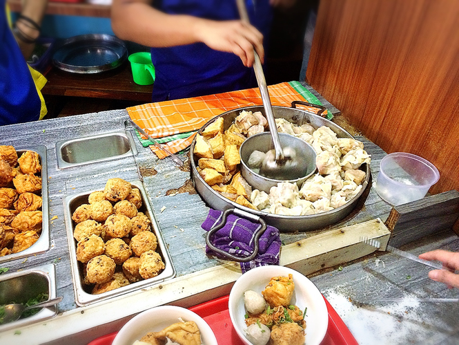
**camera to the stainless steel tray at <77, 266> distance pls
Reply in plain English.**
I'd estimate 84.6 cm.

**Tell me how long the purple folded cloth at <243, 239> is, end to end. Reply in plain English.**
I'd say 16.6 cm.

**The clear plastic cup at <405, 178> — how wide is it in reality? Reply in plain English.**
Just about 15.1 cm.

